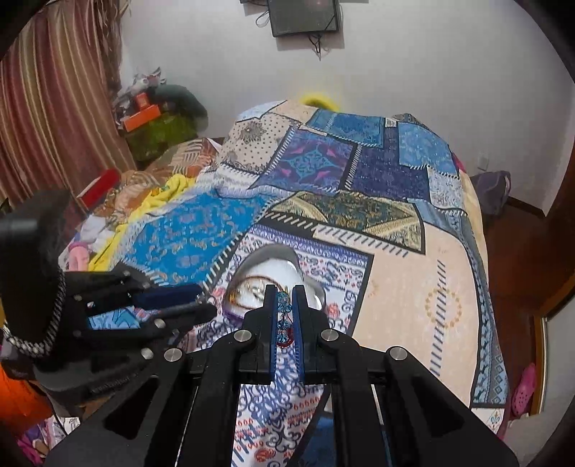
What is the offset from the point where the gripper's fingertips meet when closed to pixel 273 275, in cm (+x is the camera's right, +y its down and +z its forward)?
(-0.8, 0.4, 11.1)

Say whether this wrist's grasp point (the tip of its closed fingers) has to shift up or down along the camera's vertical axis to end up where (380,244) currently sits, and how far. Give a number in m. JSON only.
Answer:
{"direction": "up", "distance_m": 0.027}

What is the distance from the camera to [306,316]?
0.300 ft

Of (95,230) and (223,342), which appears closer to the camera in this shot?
(223,342)

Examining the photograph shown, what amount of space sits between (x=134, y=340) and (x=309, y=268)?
0.206 metres

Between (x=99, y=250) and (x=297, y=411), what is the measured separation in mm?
802

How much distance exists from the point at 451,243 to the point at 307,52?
52.68 inches

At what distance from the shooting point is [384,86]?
98.1 centimetres

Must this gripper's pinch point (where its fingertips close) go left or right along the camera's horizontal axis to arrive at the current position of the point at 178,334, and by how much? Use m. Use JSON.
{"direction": "left", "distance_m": 0.070}

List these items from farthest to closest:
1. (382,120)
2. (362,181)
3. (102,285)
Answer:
(382,120)
(362,181)
(102,285)

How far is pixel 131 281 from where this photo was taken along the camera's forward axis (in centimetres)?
15.5

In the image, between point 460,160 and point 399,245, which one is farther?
point 460,160

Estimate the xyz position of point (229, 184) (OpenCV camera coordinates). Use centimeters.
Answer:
(-12.2, -12.8, 51.9)

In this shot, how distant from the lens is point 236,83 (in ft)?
4.201

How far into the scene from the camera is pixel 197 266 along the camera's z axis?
296mm

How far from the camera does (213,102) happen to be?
145.0cm

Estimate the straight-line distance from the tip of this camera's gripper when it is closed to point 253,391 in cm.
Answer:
11.3

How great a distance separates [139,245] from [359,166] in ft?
1.715

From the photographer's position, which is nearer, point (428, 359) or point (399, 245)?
point (428, 359)

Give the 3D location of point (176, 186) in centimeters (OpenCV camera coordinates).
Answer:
(-32.9, -16.2, 64.5)

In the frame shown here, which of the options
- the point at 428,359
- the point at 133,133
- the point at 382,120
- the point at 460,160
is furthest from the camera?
the point at 133,133

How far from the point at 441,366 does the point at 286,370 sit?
0.163 m

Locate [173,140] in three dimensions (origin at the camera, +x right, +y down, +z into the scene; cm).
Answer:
(-81.2, -73.7, 144.3)

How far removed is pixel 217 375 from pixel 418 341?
0.716 ft

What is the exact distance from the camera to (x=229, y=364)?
0.063 m

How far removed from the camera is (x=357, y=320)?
21.4 centimetres

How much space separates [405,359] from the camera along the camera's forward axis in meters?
0.060
